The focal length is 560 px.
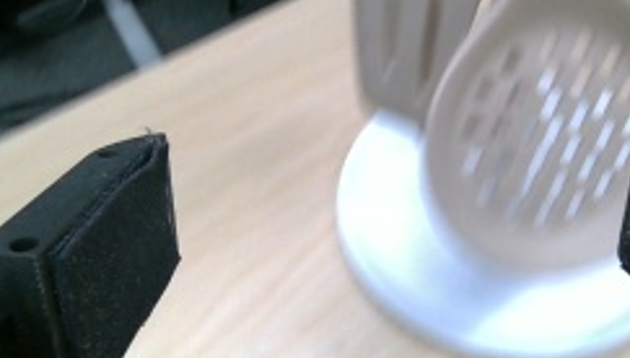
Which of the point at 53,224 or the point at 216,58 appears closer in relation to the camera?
the point at 53,224

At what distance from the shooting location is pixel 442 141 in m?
0.227

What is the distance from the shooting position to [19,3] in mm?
1832

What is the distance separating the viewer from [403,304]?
0.302m

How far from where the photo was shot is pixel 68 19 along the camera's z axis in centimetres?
172.7

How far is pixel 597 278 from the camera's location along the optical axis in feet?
0.954

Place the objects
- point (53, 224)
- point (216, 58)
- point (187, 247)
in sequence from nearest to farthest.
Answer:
point (53, 224) → point (187, 247) → point (216, 58)

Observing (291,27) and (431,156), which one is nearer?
(431,156)

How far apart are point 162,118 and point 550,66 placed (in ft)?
1.021

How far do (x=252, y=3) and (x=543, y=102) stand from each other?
1497mm

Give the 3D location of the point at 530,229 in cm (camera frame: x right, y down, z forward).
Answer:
(9.7, 2.3, 24.7)

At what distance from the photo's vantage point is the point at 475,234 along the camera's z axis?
24.5cm

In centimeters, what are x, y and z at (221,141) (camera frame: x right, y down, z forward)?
(-6.7, -2.8, 41.7)

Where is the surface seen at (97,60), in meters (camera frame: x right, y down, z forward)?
(-0.590, -0.323, 1.578)

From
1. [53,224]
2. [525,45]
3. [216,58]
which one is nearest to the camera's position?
[53,224]

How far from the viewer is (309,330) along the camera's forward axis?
314mm

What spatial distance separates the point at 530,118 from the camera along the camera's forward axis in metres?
0.226

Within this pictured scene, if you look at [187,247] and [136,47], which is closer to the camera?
[187,247]

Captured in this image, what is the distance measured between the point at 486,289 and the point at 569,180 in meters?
0.087

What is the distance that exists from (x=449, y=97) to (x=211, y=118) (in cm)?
25.4

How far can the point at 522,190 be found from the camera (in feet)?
0.789

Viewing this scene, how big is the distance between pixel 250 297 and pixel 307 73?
7.57 inches

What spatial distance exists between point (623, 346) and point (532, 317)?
0.154ft
